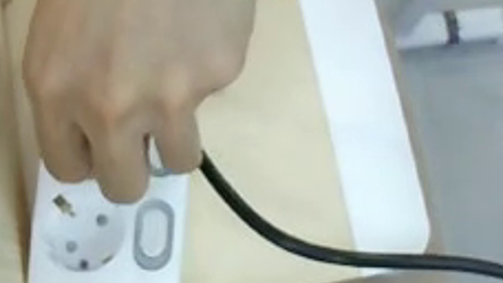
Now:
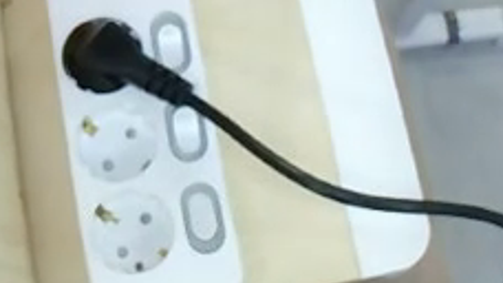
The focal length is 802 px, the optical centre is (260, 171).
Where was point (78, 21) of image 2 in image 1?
moved
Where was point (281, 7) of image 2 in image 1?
[280, 6]
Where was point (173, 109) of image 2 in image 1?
moved
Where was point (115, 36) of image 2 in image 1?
moved
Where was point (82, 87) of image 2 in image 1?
moved
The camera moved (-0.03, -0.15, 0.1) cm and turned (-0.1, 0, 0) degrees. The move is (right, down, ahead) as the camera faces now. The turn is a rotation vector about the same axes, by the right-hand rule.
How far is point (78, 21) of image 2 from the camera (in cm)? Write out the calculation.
Match in image 1: it moved, so can't triangulate
Depth ≈ 38.0 cm
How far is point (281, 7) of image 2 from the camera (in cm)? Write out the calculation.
Match in image 1: (280, 6)
Lens distortion: small
Corrected for the turn = (280, 6) rotated by (0.1, 0, 0) degrees = (280, 5)
Parallax in y = 5 − 7 = -2 px, too small to triangulate
Depth ≈ 42.4 cm
